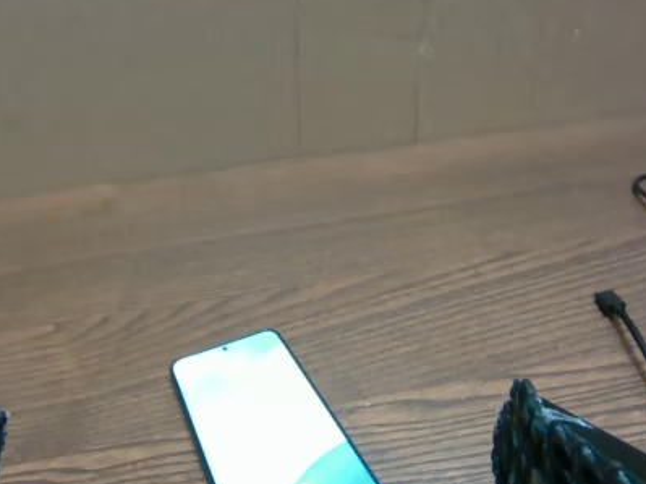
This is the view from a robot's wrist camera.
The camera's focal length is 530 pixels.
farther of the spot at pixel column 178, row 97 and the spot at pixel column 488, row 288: the spot at pixel column 178, row 97
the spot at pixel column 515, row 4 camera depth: 627 mm
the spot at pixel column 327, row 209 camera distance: 524 mm
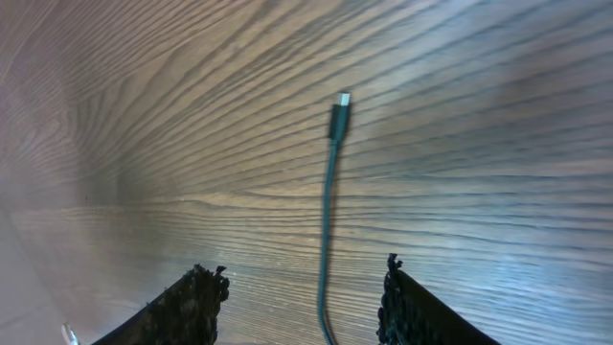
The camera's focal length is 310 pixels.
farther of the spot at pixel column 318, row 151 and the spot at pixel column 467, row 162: the spot at pixel column 318, row 151
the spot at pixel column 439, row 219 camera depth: 176 mm
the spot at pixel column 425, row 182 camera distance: 173 mm
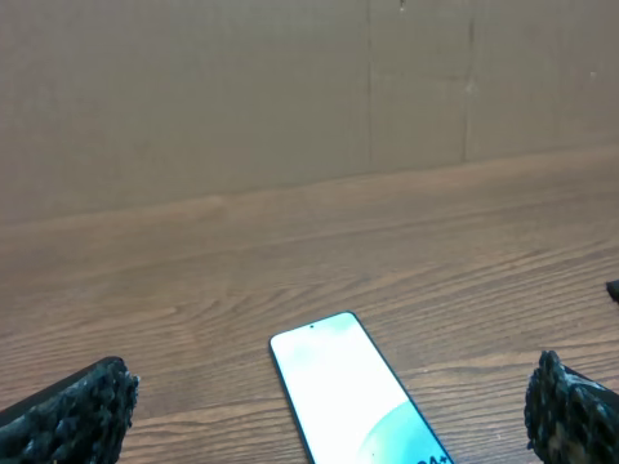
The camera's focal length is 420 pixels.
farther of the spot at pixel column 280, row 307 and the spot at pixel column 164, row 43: the spot at pixel column 164, row 43
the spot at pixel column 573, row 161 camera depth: 599 mm
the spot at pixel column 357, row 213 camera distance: 528 mm
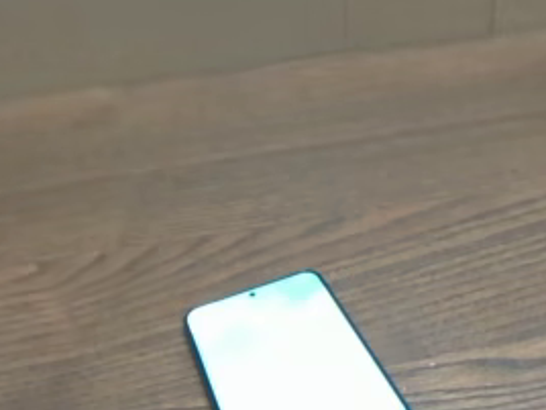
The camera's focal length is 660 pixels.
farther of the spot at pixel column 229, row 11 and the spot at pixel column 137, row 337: the spot at pixel column 229, row 11
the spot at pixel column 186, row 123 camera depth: 536 mm
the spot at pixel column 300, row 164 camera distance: 470 mm
